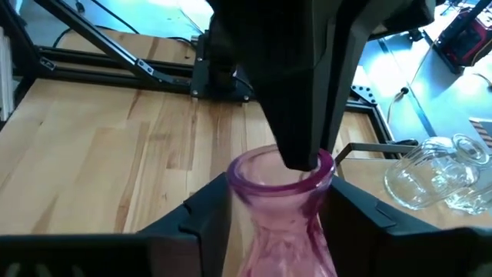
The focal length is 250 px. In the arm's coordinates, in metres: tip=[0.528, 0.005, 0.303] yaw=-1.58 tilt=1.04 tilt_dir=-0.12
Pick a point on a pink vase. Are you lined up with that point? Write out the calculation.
Pink vase: pixel (280, 191)
Spot straight below the gripper: (274, 180)
Error right in the picture ≈ -0.003 m
Error up in the picture ≈ -0.012 m
Picture right, in the arm's axes = (cos(yaw), sin(yaw)) = (cos(-1.58), sin(-1.58)) = (-0.009, -1.000)
Picture up, in the arm's axes = (-sin(yaw), cos(yaw)) = (1.000, -0.009)
Move = error right * picture right + error up * picture up = -0.003 * (-0.009, -1.000) + (-0.012) * (1.000, -0.009) = (-0.012, 0.003) m
Target = tip + move = (0.528, 0.005) + (-0.012, 0.003) = (0.516, 0.008) m
Distance to move = sqrt((-0.012)^2 + 0.003^2) = 0.012 m
Lined up (within 0.02 m)? 0.012 < 0.02, so yes
